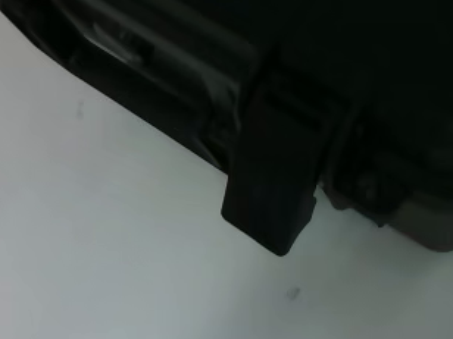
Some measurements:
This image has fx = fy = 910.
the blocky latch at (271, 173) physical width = 0.024 meters
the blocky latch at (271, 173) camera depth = 0.242 meters
